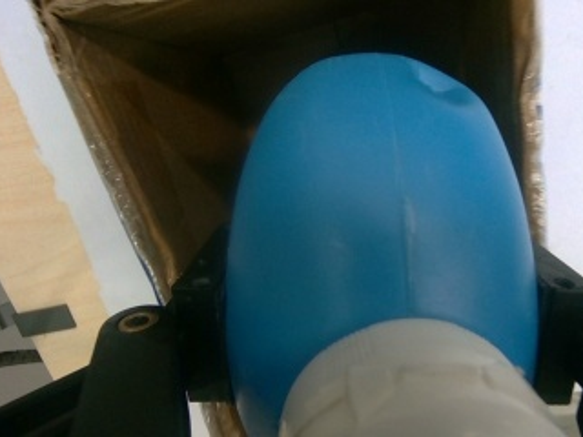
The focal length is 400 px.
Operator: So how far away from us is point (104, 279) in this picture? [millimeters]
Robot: About 320 millimeters
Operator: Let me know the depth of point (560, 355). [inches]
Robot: About 2.9 inches
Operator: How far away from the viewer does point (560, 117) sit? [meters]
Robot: About 0.244 meters
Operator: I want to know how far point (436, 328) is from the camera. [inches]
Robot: About 2.4 inches
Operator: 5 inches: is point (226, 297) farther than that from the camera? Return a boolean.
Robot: False
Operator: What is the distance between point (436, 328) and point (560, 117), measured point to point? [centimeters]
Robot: About 25.3 centimeters
